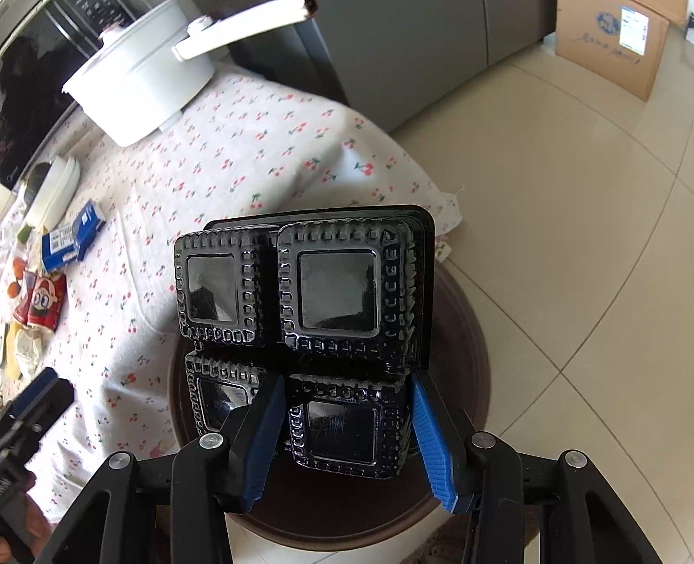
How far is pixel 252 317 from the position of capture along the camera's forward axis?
0.340 ft

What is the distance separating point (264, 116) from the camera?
11.78 inches

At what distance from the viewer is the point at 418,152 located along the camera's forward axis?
0.57 meters

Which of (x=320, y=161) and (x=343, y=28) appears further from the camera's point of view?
(x=343, y=28)

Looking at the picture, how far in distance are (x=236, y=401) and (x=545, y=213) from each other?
0.56 m

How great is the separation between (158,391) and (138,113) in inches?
15.65

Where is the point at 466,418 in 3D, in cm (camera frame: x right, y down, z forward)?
(3.6, 3.8, 8.3)

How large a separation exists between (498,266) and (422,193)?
197 millimetres

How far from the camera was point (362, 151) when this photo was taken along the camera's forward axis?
267 millimetres

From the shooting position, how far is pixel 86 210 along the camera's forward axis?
0.33 metres

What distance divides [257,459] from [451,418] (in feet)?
0.19

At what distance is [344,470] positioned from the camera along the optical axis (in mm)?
103

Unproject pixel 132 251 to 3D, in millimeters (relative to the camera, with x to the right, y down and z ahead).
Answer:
(-233, -42, 278)

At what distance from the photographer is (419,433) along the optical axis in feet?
0.30

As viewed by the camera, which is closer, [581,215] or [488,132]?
[581,215]

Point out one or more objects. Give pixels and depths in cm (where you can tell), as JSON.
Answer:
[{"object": "bin", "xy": [368, 504]}, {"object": "black plastic tray", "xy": [334, 295], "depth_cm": 9.4}]

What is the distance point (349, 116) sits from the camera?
0.855ft

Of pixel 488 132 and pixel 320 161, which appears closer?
pixel 320 161
